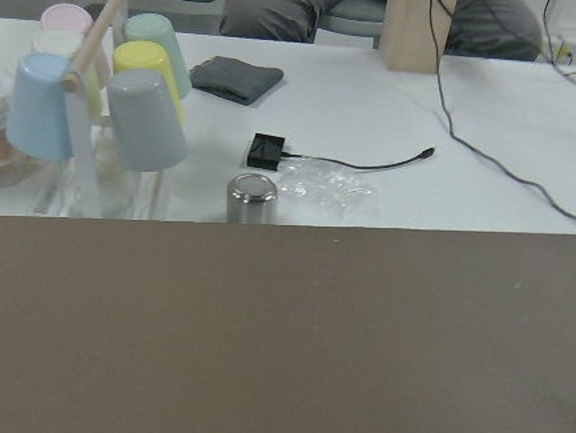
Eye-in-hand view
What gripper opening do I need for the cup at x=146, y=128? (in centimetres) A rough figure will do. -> Looks like 7 centimetres.
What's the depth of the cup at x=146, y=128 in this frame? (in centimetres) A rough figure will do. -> I'd say 67 centimetres.
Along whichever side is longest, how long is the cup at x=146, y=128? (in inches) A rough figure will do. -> Around 4 inches long.
